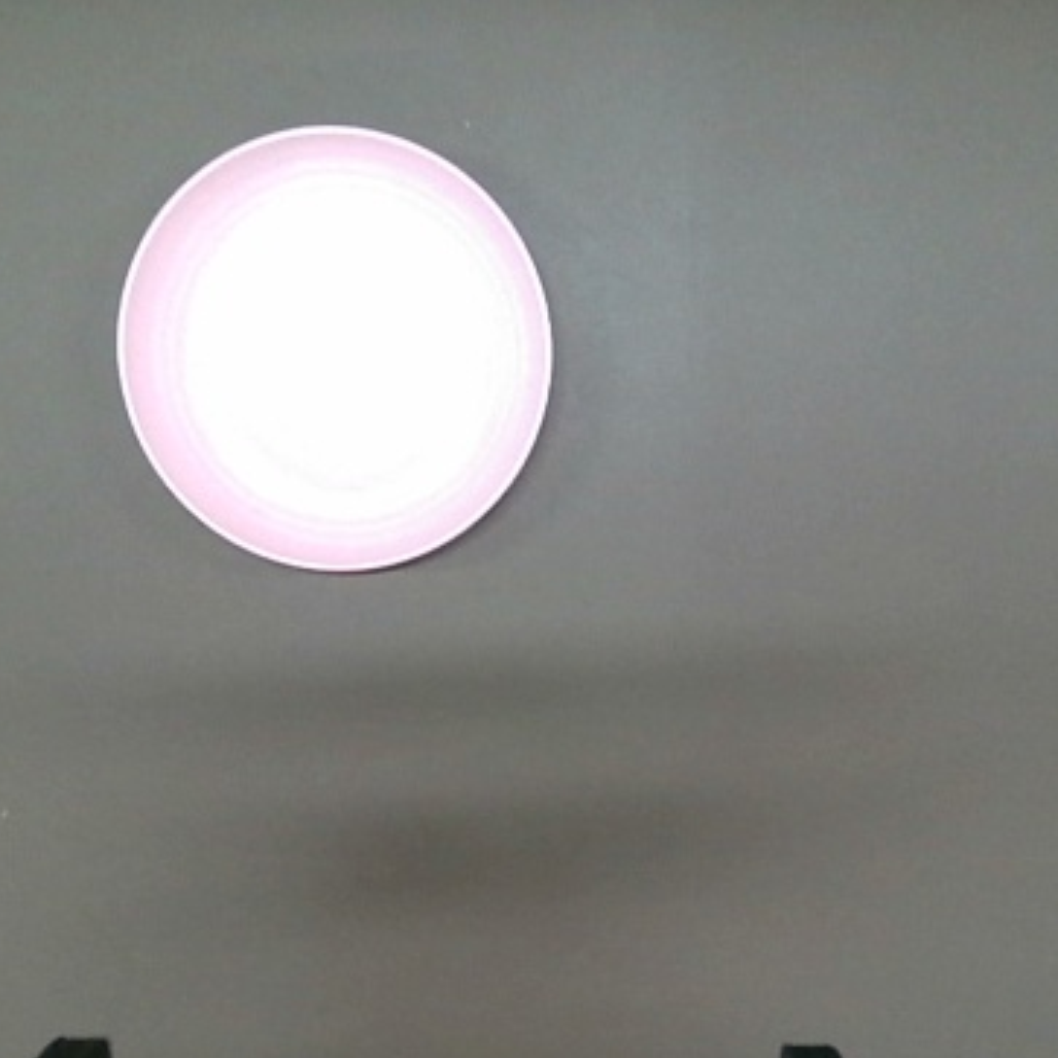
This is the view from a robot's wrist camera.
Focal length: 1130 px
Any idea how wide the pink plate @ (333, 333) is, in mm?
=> 197 mm
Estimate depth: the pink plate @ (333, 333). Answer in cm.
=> 52.7 cm
